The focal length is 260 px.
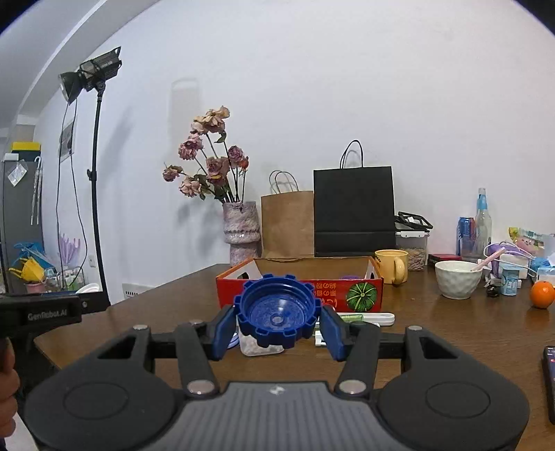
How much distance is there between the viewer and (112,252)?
4.416 ft

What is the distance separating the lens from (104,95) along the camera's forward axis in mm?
1222

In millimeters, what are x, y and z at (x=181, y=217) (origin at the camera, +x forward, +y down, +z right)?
(1115, -150, -440)

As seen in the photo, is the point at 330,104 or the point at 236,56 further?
the point at 236,56

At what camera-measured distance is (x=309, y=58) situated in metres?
0.800

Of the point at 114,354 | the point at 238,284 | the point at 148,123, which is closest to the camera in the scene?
the point at 114,354

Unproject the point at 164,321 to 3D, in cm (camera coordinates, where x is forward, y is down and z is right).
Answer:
(46.6, 14.3, -22.8)

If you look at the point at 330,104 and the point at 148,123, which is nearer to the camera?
the point at 330,104

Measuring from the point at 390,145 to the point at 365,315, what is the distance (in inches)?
25.27

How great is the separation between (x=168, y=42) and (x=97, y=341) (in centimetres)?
150.2

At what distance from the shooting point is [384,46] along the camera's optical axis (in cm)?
68.9

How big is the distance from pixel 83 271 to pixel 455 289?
2.133 m

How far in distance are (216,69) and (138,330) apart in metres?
1.223

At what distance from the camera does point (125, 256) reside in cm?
130.6

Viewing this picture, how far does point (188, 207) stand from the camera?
1.095m

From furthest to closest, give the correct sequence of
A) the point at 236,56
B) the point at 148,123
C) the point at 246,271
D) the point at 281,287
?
the point at 148,123
the point at 236,56
the point at 246,271
the point at 281,287

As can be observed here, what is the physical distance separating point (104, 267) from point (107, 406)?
1.752 meters

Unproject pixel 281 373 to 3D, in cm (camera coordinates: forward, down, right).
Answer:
(29.7, 15.3, 0.4)

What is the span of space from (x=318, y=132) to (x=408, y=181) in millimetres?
360

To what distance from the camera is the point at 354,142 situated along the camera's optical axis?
81.3 centimetres

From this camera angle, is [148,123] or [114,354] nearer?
[114,354]

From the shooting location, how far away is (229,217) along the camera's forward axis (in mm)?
888

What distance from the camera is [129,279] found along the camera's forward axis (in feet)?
4.335
